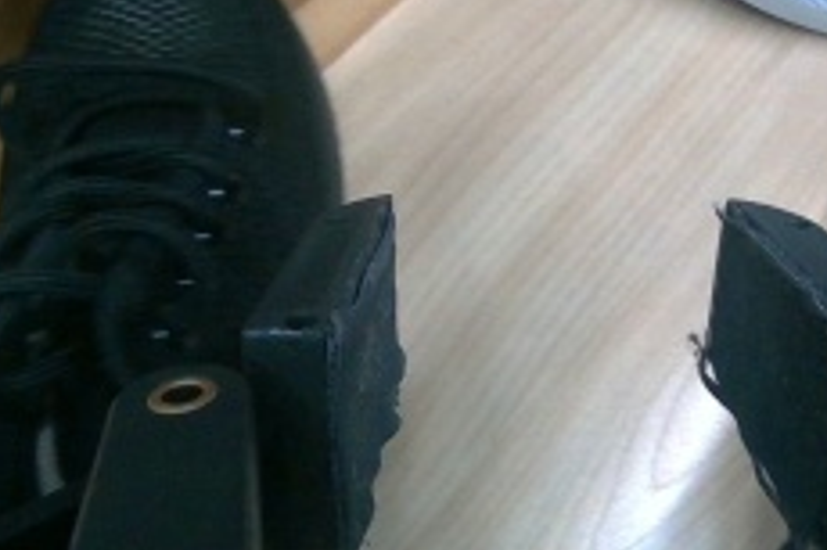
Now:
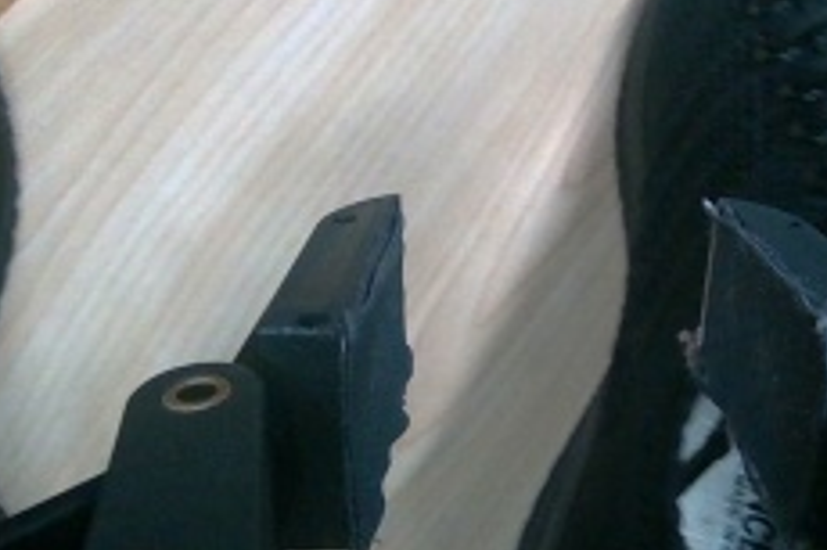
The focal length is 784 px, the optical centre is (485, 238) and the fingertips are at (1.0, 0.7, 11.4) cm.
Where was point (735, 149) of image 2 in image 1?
out of view
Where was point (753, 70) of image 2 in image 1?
out of view
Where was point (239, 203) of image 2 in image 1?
[526, 253]
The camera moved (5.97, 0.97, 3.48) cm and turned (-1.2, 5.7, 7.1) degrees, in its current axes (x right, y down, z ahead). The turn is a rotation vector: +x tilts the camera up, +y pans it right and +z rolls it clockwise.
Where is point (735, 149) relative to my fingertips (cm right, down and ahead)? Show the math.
In image 1: out of view, so can't triangulate
Depth by eye ~ 16.7 cm
Right of the camera = (x - centre x) * depth / focal length = (735 - 485) * 16.7 / 784 = 5.3 cm
Down from the camera = (y - centre y) * depth / focal length = (149 - 238) * 16.7 / 784 = -1.9 cm
From the fingertips = (right, down, depth) - fingertips = (5.3, -1.9, 16.7) - (1.0, 0.7, 11.4) = (4.3, -2.6, 5.3) cm
Would closing now pinch that exact spot? no
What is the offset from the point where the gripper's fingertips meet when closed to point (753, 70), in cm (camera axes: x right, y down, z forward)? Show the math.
In image 1: out of view, so can't triangulate
Depth by eye ~ 17.4 cm
Right of the camera = (x - centre x) * depth / focal length = (753 - 485) * 17.4 / 784 = 5.9 cm
Down from the camera = (y - centre y) * depth / focal length = (70 - 238) * 17.4 / 784 = -3.7 cm
From the fingertips = (right, down, depth) - fingertips = (5.9, -3.7, 17.4) - (1.0, 0.7, 11.4) = (4.9, -4.4, 6.0) cm
Would closing now pinch that exact spot? no
